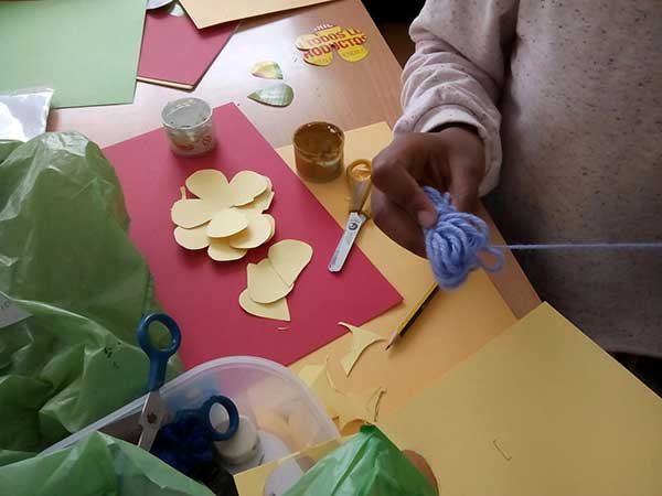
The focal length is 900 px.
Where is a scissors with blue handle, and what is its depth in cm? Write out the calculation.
Location: (156, 375)
Edge pixels: (148, 450), (161, 313)
Size in pixels = √((161 - 148)² + (450 - 313)²) = 138 px
True size ≈ 10.6 cm
Depth = focal length × true size / size in pixels = 900 × 10.6 / 138 = 69.1 cm
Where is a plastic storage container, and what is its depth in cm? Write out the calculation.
Location: (251, 398)
Edge pixels: (47, 449), (323, 409)
Size in pixels = √((323 - 47)² + (449 - 409)²) = 279 px
True size ≈ 22.4 cm
Depth = focal length × true size / size in pixels = 900 × 22.4 / 279 = 72.3 cm
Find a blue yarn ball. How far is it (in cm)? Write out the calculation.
Location: (457, 243)
Edge pixels: (433, 187), (469, 272)
Size in pixels = √((469 - 433)² + (272 - 187)²) = 92 px
True size ≈ 6.9 cm
Depth = focal length × true size / size in pixels = 900 × 6.9 / 92 = 67.5 cm
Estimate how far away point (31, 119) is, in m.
0.952
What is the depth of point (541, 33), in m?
0.813
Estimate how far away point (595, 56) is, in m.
0.778
